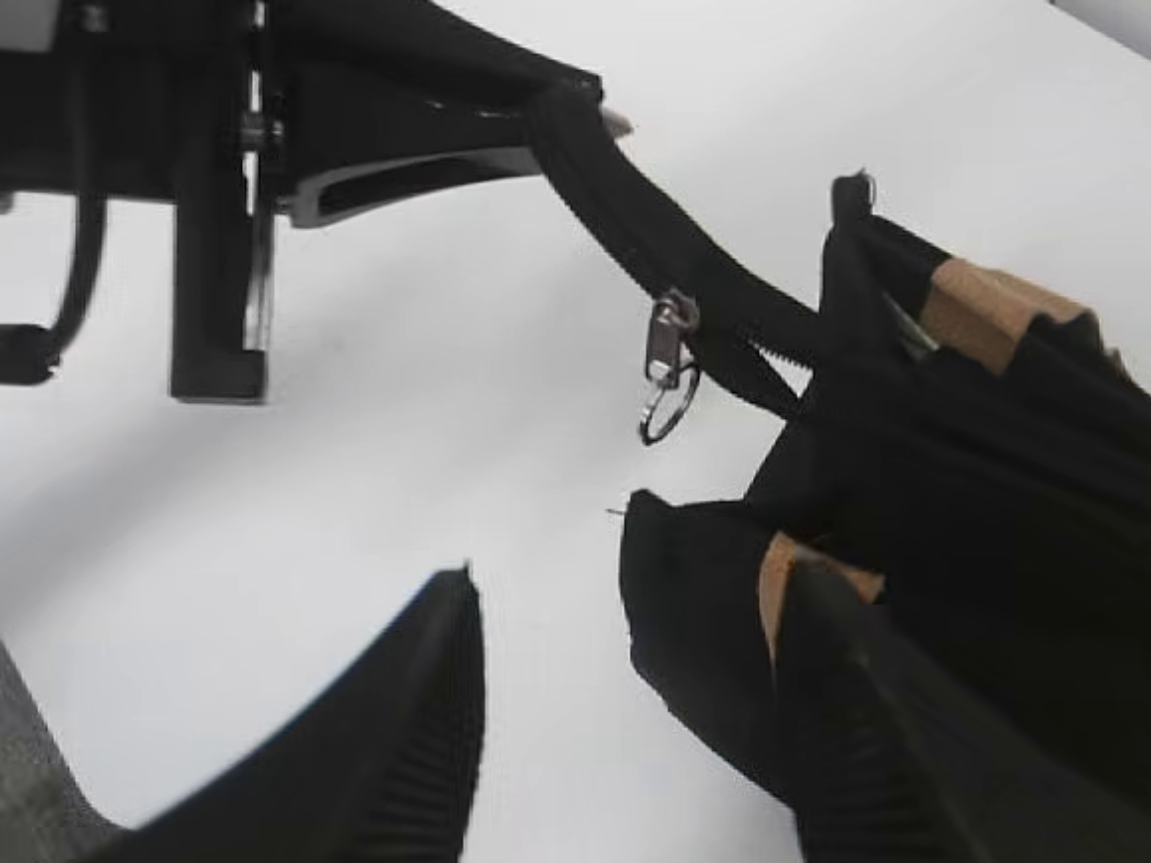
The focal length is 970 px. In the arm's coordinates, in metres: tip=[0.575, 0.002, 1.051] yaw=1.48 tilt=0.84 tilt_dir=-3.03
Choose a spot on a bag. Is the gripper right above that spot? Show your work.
Bag: pixel (1034, 517)
Where the gripper would land: (780, 778)
Error right in the picture ≈ 0.069 m
Error up in the picture ≈ 0.039 m
Picture right, in the arm's axes = (cos(yaw), sin(yaw)) = (cos(1.48), sin(1.48)) = (0.091, 0.996)
Picture up, in the arm's axes = (-sin(yaw), cos(yaw)) = (-0.996, 0.091)
Move = error right · picture right + error up · picture up = 0.069 · (0.091, 0.996) + 0.039 · (-0.996, 0.091) = (-0.033, 0.072) m
Target = tip + move = (0.575, 0.002) + (-0.033, 0.072) = (0.542, 0.074) m
Length of the move = √((-0.033)² + 0.072²) = 0.079 m
Lined up (within 0.02 m)? 0.079 ≥ 0.02, so no
